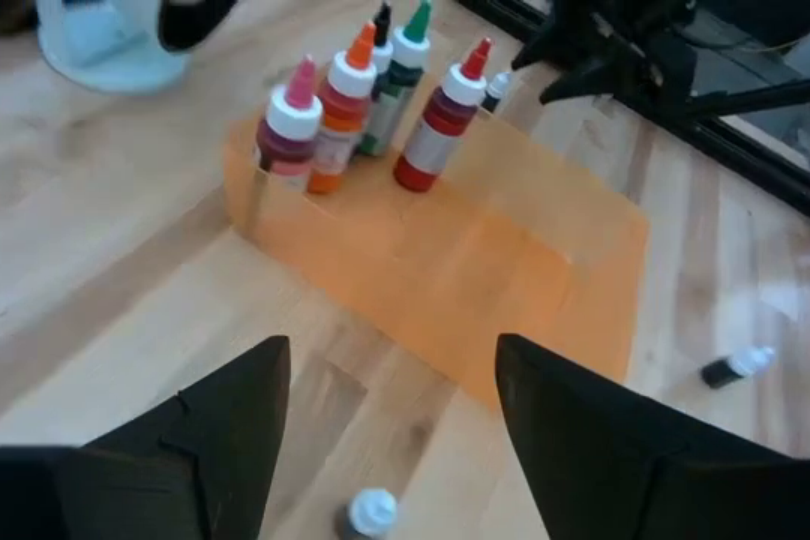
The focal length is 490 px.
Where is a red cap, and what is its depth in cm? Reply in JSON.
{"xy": [471, 69], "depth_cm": 31.3}
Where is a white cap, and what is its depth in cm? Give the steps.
Pixel: (294, 122)
Edges: (268, 106), (318, 123)
Apparent size = √((318 − 268)² + (123 − 106)²) = 53 px
Real size ≈ 2.6 cm
Depth = focal length × real size ÷ apparent size = 490 × 2.6 ÷ 53 = 24.0 cm
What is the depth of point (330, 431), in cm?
25.5
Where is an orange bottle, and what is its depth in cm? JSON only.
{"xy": [351, 77], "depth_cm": 28.0}
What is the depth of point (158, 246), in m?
0.29
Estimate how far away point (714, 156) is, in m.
0.62
